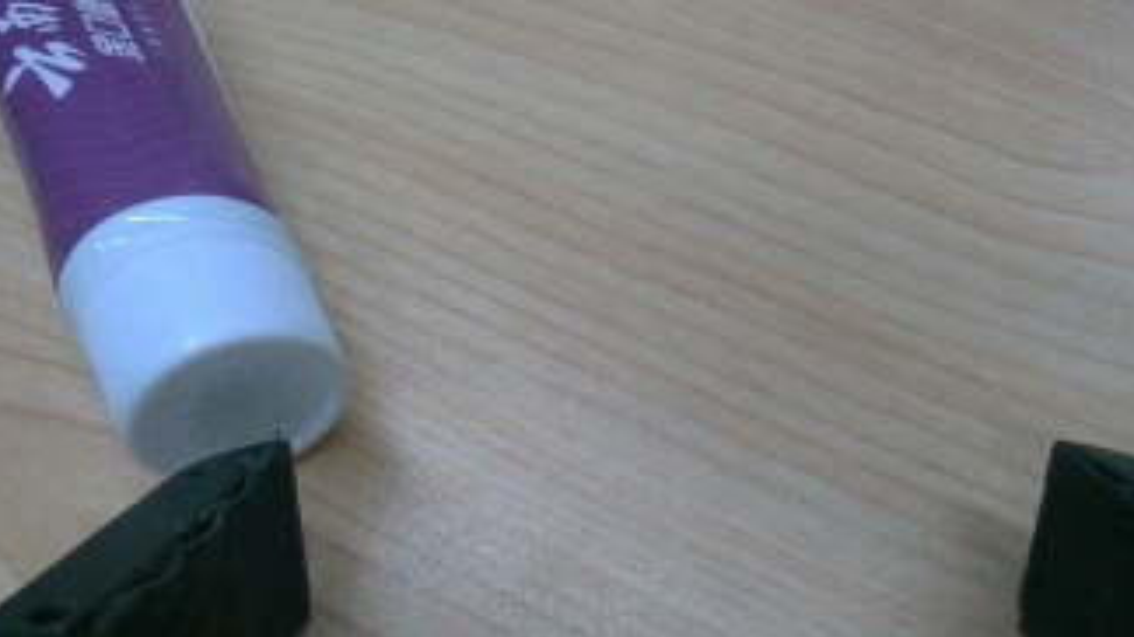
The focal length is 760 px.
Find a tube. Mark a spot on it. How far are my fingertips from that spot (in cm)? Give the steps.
Where the fingertips would meet: pixel (653, 463), depth ≈ 11.2 cm
Tube: pixel (190, 302), depth ≈ 8.3 cm
Forward = object depth − fingertip depth = 8.3 − 11.2 = -2.9 cm
Right of the fingertips ≈ -5.3 cm
Down from the fingertips ≈ -1.9 cm
Distance = √(forward² + right² + down²) = √((-2.9)² + (-5.3)² + (-1.9)²) = 6.3 cm
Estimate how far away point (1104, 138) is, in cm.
13.5
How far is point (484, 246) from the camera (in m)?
0.124
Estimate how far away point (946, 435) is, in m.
0.108
